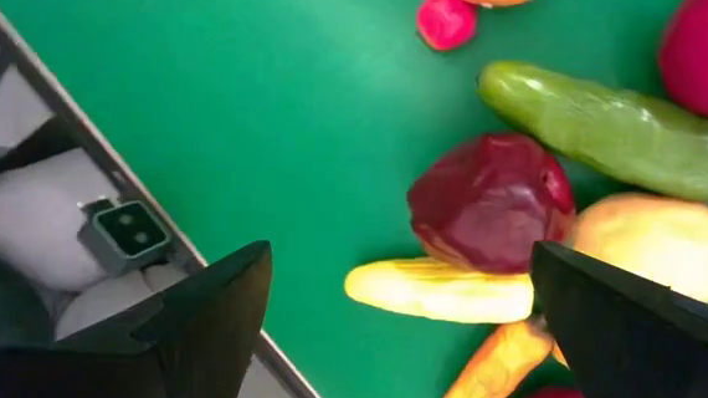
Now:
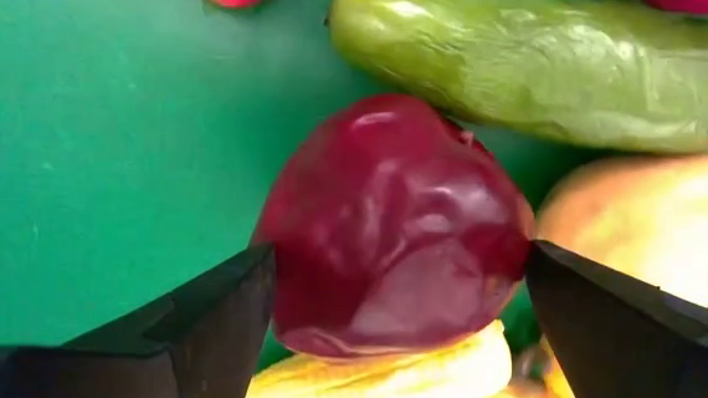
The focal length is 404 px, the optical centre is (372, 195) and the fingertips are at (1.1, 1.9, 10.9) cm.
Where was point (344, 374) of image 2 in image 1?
[426, 273]
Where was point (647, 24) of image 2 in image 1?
[669, 114]
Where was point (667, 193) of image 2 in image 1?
[661, 215]
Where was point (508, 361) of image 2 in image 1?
[529, 302]
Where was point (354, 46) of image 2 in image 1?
[489, 93]
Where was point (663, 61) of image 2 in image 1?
[669, 136]
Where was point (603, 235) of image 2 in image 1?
[611, 228]
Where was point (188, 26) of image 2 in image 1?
[411, 54]
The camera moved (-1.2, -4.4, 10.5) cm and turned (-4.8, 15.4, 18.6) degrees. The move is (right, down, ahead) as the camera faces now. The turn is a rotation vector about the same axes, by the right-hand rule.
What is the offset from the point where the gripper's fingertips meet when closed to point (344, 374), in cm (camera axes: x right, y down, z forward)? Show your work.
Match in image 1: (426, 273)
Lens distortion: small
Corrected for the turn = (426, 273) rotated by (4.8, -15.4, -18.6) degrees = (335, 235)
Disparity in y = 235 - 374 = -139 px
Pixels from centre = 235 - 195 = 40 px
Depth = (focal length * move down - pixels from centre * move ahead) / disparity = (404 * (-4.4) - 40 * 10.5) / (-139) = (-1777.6 - 420) / (-139) = -2197.6 / (-139) = 15.8 cm
Right of the camera = (x - centre x) * depth / focal length = (344 - 372) * 15.8 / 404 = -1.1 cm
Down from the camera = (y - centre y) * depth / focal length = (374 - 195) * 15.8 / 404 = 7.0 cm
From the fingertips = (right, down, depth) - fingertips = (-1.1, 7.0, 15.8) - (1.1, 1.9, 10.9) = (-2.2, 5.1, 4.9) cm
Would the fingertips close on that exact spot? no
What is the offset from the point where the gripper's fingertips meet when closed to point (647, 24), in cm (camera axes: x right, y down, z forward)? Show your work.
Match in image 1: (669, 114)
Lens distortion: small
Corrected for the turn = (669, 114) rotated by (4.8, -15.4, -18.6) degrees = (493, 26)
Disparity in x = 493 - 647 = -154 px
Pixels from centre = 493 - 372 = 121 px
Depth = (focal length * move right - pixels from centre * move ahead) / disparity = (404 * (-1.2) - 121 * 10.5) / (-154) = (-484.8 - 1270.5) / (-154) = -1755.3 / (-154) = 11.4 cm
Right of the camera ≈ 7.9 cm
Down from the camera ≈ -4.9 cm
From the fingertips = (right, down, depth) - fingertips = (7.9, -4.9, 11.4) - (1.1, 1.9, 10.9) = (6.8, -6.8, 0.5) cm
Would the fingertips close on that exact spot? no
